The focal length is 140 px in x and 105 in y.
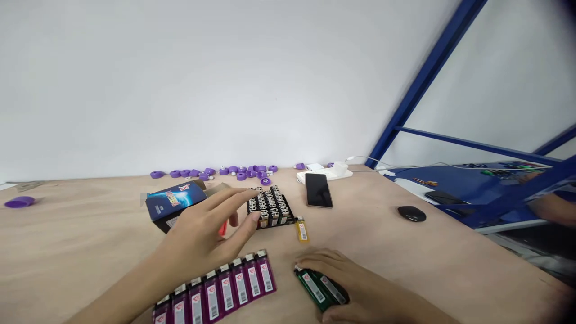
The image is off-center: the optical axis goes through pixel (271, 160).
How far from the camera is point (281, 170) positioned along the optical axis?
2.068ft

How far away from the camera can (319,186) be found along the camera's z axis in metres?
0.480

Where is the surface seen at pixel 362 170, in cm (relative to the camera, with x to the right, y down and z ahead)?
(42.8, 6.0, 65.8)

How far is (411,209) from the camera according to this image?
1.344 feet

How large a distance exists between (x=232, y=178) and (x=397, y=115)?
72.7 centimetres

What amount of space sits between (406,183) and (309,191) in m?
0.507

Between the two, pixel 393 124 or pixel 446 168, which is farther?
pixel 446 168

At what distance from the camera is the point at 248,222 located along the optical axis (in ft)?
0.522

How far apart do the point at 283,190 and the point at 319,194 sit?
12.0 centimetres

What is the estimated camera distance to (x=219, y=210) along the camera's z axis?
0.140 metres

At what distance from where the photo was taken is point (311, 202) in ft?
1.420

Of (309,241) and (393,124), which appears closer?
(309,241)

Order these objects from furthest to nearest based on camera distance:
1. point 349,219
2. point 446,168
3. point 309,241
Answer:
point 446,168 → point 349,219 → point 309,241

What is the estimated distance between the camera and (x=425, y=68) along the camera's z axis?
43.3cm

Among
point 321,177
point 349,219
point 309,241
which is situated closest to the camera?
point 309,241

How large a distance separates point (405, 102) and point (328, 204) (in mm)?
559

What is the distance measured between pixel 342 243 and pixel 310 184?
8.79 inches

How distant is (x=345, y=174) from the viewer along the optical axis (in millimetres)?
556

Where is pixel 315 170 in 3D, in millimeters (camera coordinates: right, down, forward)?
(185, 54, 593)

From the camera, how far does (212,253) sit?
0.135 m

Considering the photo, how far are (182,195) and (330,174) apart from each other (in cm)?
51.5

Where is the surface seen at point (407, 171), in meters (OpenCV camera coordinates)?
(0.742, 0.078, 0.763)
